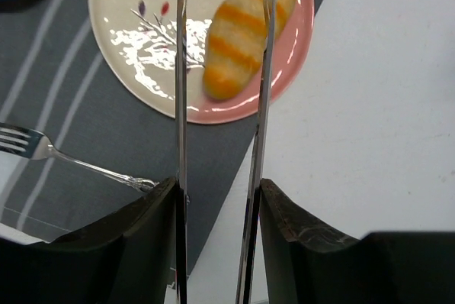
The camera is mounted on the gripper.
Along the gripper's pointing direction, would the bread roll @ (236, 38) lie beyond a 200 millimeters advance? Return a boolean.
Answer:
False
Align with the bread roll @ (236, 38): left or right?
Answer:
Right
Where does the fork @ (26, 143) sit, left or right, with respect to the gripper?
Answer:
Left
